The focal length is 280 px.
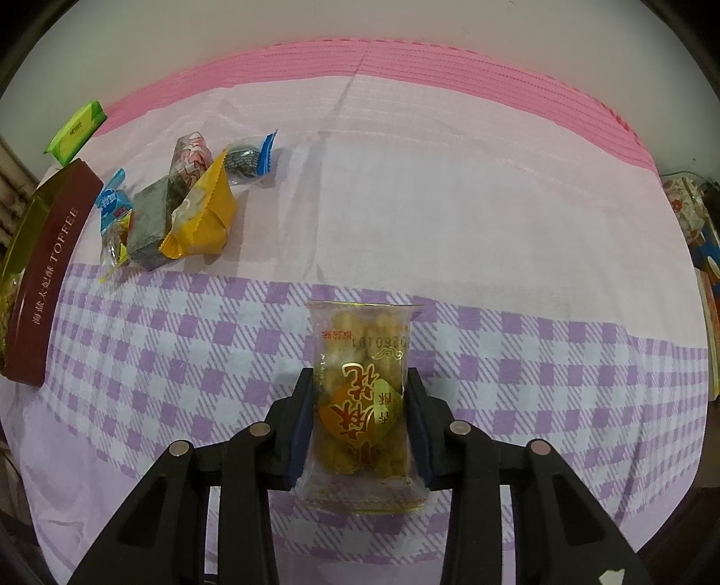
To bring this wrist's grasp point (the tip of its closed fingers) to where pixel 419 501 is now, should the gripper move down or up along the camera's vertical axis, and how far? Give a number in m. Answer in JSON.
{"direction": "down", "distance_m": 0.037}

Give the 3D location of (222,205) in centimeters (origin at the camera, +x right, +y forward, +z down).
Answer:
(-7.2, 12.8, -5.4)

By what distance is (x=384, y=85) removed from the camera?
0.21 metres

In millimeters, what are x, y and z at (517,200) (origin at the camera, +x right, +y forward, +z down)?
(108, 156, -72)

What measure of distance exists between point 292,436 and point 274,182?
0.15 meters

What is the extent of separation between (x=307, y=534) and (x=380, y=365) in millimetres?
91

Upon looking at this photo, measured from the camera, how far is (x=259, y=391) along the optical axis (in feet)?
0.40

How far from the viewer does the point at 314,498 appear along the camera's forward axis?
8.7cm

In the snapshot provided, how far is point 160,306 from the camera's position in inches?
5.41

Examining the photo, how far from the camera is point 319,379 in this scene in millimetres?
103

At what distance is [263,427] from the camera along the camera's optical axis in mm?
75

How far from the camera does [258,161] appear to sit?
15.3 centimetres

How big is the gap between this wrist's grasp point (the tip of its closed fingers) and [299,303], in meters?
0.05

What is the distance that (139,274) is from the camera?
145mm

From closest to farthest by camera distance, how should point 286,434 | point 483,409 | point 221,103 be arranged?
1. point 286,434
2. point 483,409
3. point 221,103

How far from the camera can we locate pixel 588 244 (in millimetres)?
144

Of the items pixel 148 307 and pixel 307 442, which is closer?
pixel 307 442

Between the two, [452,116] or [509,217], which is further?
[452,116]

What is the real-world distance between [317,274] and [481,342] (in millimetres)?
89

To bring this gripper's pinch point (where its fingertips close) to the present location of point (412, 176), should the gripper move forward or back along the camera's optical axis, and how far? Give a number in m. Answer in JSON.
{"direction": "forward", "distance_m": 0.033}

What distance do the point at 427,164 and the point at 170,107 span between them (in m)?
0.34

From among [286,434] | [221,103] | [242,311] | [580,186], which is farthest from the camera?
[221,103]

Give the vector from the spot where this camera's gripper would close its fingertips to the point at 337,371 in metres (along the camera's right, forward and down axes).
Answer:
(-0.009, -0.027, -0.012)

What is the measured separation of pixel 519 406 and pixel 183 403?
17.2 centimetres

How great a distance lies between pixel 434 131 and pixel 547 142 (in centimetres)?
12.3

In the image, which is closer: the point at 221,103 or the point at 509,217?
the point at 509,217

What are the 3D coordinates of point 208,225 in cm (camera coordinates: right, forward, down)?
(-7.4, 11.9, -4.0)
